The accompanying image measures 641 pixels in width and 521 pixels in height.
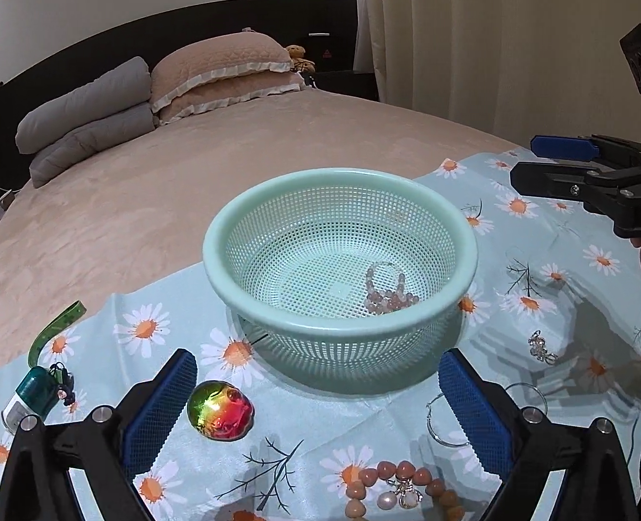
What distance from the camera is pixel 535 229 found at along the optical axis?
1.070 feet

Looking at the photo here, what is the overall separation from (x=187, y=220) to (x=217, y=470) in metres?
0.322

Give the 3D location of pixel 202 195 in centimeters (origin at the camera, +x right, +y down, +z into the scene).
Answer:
(-18.5, -10.3, 44.1)

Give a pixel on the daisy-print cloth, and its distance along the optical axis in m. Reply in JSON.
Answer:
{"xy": [268, 462], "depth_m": 0.162}

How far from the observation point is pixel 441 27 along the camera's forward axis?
102.3 cm

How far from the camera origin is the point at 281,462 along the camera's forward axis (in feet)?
0.530

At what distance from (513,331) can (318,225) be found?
0.228 meters

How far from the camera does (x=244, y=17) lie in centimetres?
121.0

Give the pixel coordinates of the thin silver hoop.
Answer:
(444,425)

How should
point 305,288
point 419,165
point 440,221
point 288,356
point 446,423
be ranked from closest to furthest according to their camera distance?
point 446,423, point 288,356, point 440,221, point 305,288, point 419,165

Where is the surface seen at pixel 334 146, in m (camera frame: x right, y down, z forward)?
(0.028, -0.227, 0.569)

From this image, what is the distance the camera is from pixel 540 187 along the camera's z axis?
0.403 ft

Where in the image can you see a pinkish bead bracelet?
(388,291)

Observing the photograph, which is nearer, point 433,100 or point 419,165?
point 419,165

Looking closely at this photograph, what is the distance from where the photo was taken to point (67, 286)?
29.9 centimetres

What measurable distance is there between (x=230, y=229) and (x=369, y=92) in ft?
5.516

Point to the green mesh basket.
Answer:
(263, 223)

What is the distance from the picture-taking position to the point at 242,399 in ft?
0.615

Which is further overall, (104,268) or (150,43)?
(150,43)

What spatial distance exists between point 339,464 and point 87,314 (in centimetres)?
29.8

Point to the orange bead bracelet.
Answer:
(403,511)

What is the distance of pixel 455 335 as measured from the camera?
0.231 meters

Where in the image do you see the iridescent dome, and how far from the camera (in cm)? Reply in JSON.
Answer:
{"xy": [219, 413], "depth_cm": 17.2}
